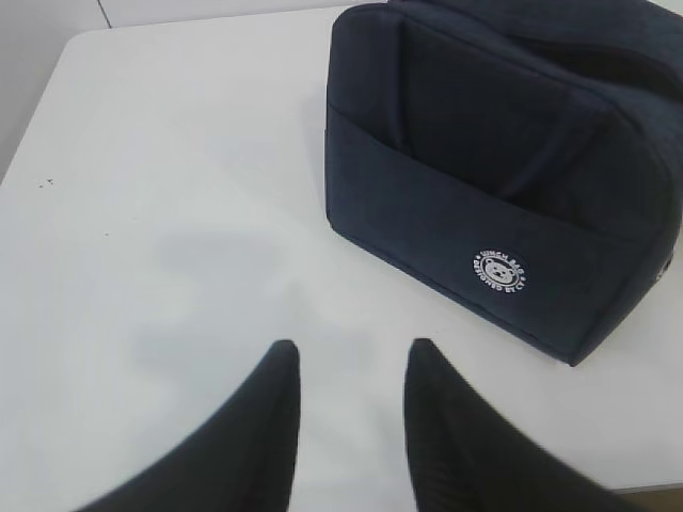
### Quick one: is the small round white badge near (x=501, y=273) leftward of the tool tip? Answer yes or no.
no

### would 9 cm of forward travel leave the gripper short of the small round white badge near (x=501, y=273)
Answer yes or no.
yes

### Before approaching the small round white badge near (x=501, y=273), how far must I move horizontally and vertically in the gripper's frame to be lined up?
9.6 cm right / 6.6 cm down

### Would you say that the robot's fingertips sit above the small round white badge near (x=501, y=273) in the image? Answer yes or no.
no

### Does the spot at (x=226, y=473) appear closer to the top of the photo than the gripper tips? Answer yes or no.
no

